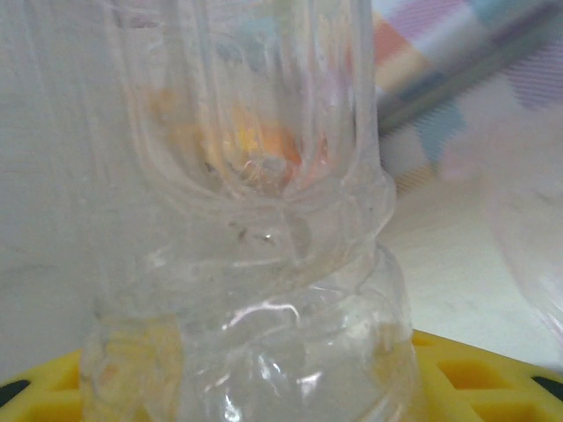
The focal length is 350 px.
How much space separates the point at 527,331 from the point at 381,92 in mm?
479

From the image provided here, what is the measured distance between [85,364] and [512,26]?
72.5 cm

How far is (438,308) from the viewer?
0.35 meters

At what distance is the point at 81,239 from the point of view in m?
0.26

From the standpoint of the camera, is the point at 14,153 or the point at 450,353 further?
the point at 14,153

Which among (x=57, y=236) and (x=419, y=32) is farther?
(x=419, y=32)

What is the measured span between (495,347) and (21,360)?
1.291 ft

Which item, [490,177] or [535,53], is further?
[535,53]

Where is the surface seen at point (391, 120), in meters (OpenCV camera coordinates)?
(0.248, -0.200, 0.746)

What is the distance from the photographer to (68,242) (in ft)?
0.82

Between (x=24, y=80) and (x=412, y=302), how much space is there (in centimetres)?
41.5

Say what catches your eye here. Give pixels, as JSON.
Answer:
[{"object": "clear plastic bottle", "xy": [265, 265]}]

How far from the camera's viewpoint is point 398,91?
2.172 ft

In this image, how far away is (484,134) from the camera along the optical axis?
1.177 ft

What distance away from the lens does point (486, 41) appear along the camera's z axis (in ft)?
1.90

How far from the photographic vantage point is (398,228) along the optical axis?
0.40 metres

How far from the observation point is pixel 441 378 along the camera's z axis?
6.3 centimetres

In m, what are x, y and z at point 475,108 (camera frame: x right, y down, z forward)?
(0.370, -0.193, 0.637)
